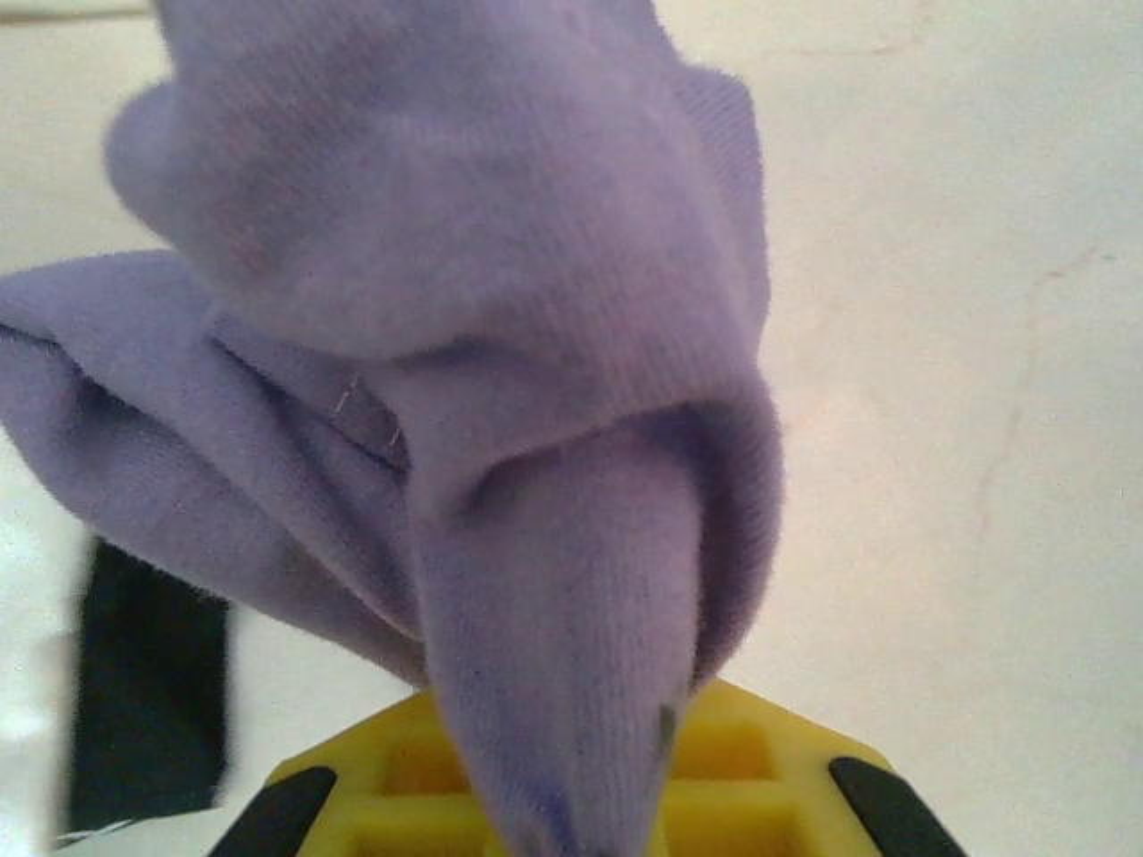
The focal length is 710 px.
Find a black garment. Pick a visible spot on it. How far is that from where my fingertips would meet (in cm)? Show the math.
Where the fingertips would meet: at (584, 688), depth ≈ 9.4 cm
Black garment: at (149, 741), depth ≈ 24.5 cm
Forward = object depth - fingertip depth = 24.5 - 9.4 = 15.1 cm
Right of the fingertips ≈ -15.1 cm
Down from the fingertips ≈ 7.6 cm
Distance = √(forward² + right² + down²) = √(15.1² + (-15.1)² + 7.6²) = 22.7 cm
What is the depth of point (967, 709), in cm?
33.1
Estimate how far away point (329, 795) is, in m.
0.060
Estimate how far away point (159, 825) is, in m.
0.270
